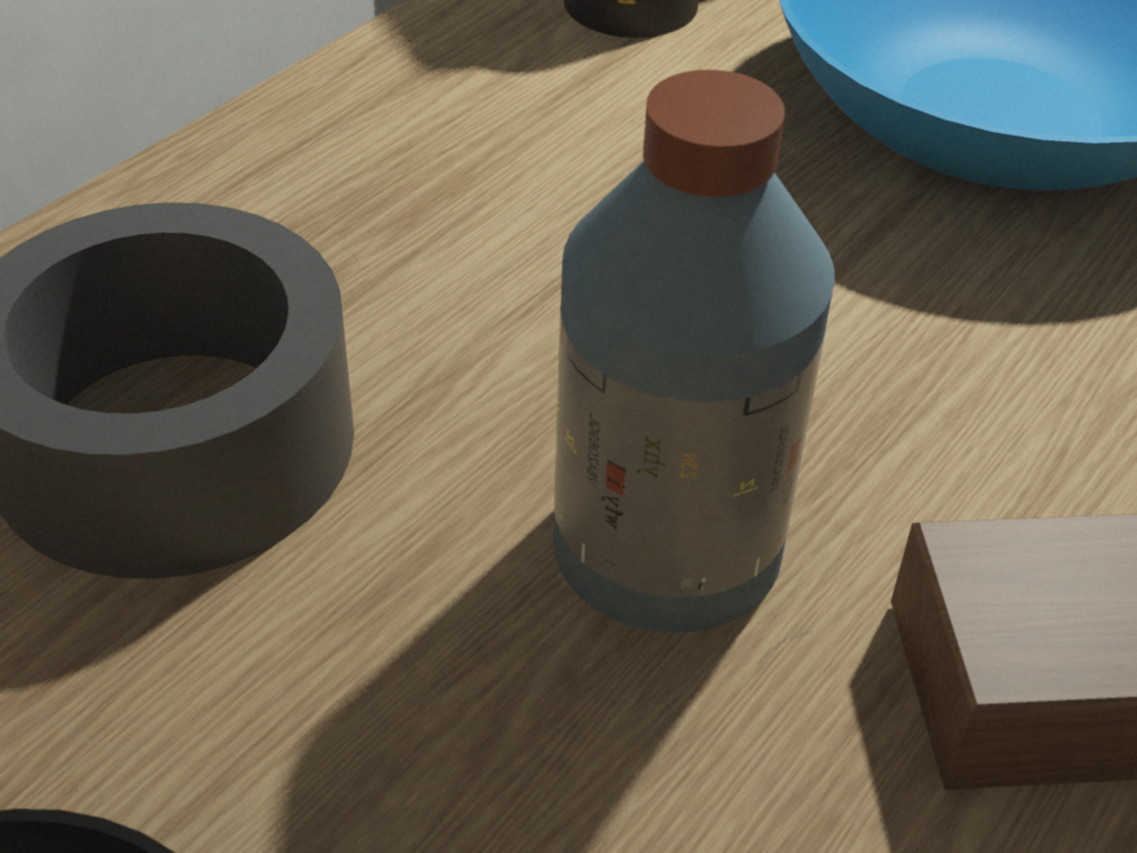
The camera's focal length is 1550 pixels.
(1) Hey, how wide's the bottle at x=688, y=365? Report lengths in inches. Answer in a sentence.
Solution: For the bottle at x=688, y=365, the width is 2.4 in.
(2) Say the depth of the bottle at x=688, y=365. Report lengths in inches. Answer in a sentence.
Solution: The estimated depth of the bottle at x=688, y=365 from the camera is 13.6 in.
(3) How far is the bottle at x=688, y=365 to the roll of tape at x=192, y=456? Report lengths in inches. Answer in a sentence.
Solution: The 3D distance between the bottle at x=688, y=365 and the roll of tape at x=192, y=456 comes to 5.2 in.
